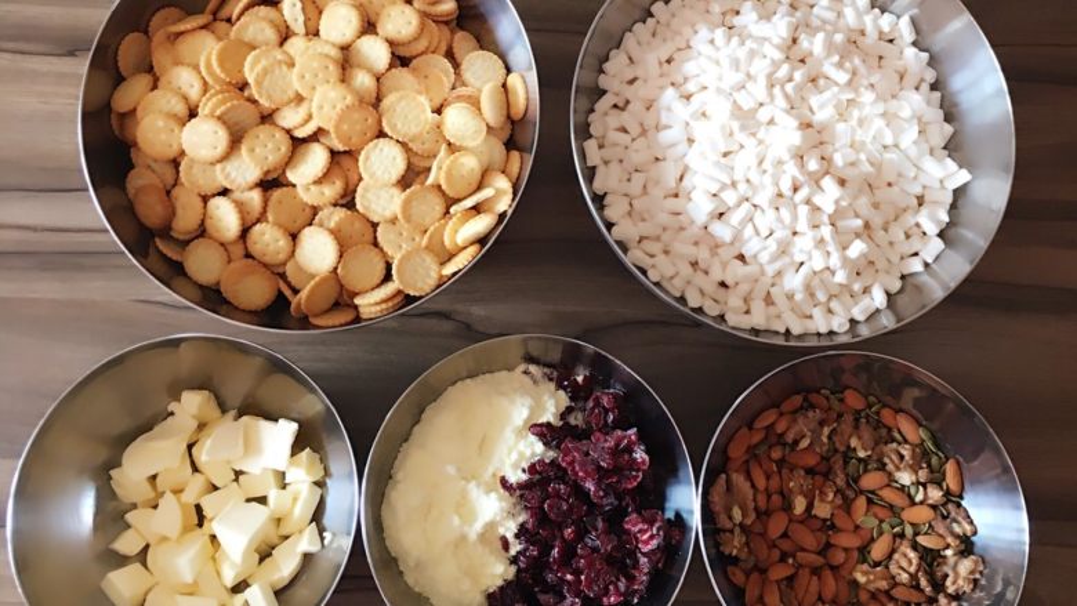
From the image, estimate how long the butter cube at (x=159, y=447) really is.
4.8 cm

